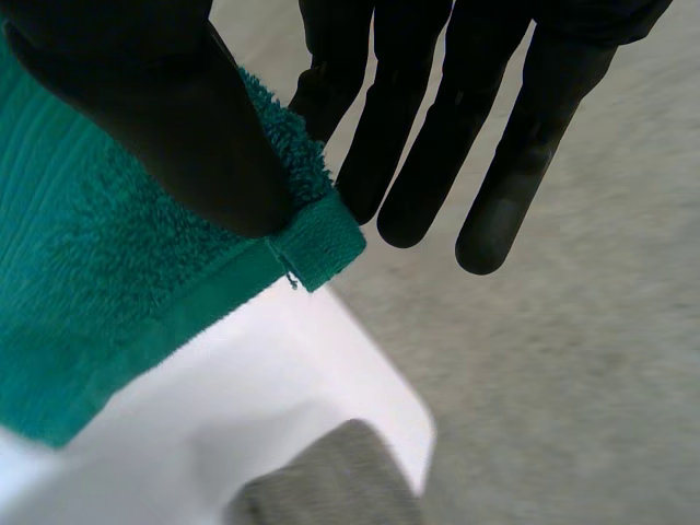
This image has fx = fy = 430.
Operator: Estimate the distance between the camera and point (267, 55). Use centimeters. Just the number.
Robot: 66.7
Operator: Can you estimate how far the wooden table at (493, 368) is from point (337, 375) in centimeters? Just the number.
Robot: Can't see any wooden table.
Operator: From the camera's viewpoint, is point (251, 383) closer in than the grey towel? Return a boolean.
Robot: False
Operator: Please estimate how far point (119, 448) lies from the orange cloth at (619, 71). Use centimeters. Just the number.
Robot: No orange cloth in view.
